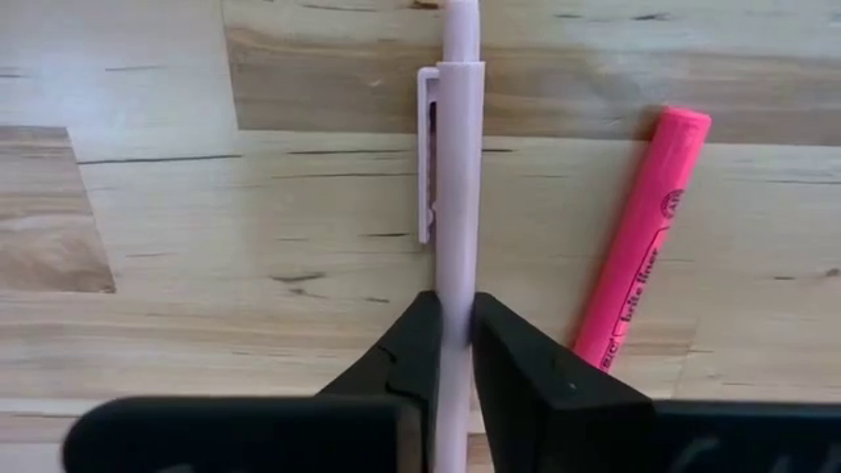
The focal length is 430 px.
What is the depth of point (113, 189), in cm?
10.1
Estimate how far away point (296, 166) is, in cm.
9.7
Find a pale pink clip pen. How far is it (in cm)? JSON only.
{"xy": [451, 83], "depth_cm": 8.5}
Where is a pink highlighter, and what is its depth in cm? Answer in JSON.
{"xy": [676, 145], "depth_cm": 8.8}
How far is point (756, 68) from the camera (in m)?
0.09
